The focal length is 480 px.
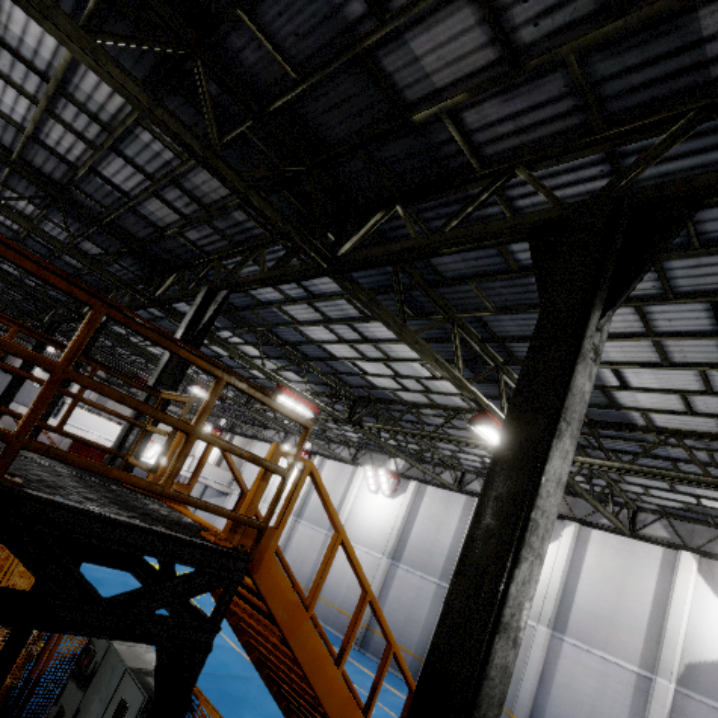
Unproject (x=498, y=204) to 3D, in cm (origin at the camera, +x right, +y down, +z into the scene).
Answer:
(183, -198, 636)

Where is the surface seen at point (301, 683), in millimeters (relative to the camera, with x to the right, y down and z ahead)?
(-700, 4045, 5766)

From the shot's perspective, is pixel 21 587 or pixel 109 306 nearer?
pixel 109 306

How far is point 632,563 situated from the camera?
15.5 meters

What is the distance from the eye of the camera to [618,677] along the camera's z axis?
1407 cm

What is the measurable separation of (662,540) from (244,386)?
16.8 m

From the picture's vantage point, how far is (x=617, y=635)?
14.7 metres

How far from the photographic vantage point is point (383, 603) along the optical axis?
69.8 feet

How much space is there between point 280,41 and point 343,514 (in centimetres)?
2321

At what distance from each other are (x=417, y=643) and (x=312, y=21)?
20.9 meters

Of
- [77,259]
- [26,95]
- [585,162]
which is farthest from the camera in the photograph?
[77,259]

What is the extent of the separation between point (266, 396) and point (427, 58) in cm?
372

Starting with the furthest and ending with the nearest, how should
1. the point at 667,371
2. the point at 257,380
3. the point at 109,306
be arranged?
the point at 257,380
the point at 667,371
the point at 109,306

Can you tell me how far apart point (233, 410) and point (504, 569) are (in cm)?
3279

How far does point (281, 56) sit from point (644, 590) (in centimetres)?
1759

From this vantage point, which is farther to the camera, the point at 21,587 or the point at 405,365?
the point at 405,365

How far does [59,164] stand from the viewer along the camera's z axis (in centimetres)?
1061

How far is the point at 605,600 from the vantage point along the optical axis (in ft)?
50.6

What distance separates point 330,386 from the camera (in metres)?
18.1

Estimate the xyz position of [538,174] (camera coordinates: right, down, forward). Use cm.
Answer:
(211, -211, 566)

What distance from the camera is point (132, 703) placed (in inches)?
216

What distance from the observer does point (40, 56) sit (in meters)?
7.69

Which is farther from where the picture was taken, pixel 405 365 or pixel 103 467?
pixel 405 365
